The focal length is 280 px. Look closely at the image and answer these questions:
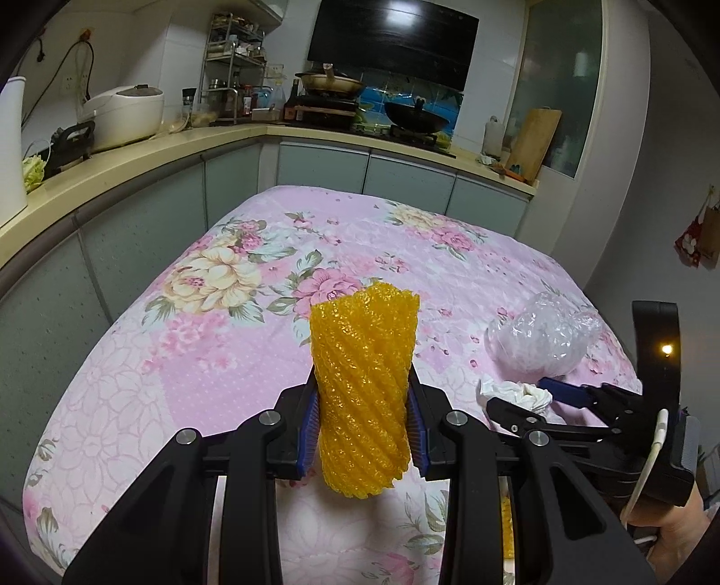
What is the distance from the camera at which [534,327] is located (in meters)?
0.205

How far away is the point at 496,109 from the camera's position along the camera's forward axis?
1220mm

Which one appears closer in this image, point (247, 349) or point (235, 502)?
point (235, 502)

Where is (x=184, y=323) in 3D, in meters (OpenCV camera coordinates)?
(-0.150, 0.021, 0.202)

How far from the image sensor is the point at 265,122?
1.055 m

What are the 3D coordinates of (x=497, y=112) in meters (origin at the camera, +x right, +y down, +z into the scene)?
(0.822, -1.115, 1.229)

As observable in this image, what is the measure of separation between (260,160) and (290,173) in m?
0.147

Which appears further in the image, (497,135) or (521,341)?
(497,135)

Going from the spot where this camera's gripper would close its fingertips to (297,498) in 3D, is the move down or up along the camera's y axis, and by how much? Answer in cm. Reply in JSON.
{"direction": "down", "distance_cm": 7.5}

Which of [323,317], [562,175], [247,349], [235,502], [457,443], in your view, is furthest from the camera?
[562,175]

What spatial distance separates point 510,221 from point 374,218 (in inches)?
38.19

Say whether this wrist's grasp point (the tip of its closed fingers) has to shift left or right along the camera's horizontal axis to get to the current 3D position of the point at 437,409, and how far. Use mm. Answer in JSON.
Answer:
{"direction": "right", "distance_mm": 25}

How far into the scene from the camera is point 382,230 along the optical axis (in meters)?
0.409

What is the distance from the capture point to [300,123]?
3.605 feet

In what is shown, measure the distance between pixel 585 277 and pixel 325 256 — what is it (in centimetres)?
121.8

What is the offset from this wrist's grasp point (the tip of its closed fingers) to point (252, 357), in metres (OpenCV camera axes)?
(-0.081, 0.009, 0.064)

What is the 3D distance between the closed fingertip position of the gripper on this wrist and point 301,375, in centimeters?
7.7

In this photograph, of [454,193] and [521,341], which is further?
[454,193]

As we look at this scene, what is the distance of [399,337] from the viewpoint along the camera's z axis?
0.094 metres

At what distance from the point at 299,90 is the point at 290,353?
1.566m

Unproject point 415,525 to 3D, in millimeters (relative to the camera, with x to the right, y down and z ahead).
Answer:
(32, 128, 116)

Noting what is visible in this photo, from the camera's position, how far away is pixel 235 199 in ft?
2.814

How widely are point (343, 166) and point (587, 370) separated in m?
1.035

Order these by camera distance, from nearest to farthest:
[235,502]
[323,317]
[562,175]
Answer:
[235,502], [323,317], [562,175]

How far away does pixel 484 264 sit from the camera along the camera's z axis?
0.395 metres

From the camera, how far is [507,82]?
1097 millimetres

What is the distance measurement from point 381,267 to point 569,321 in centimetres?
21.7
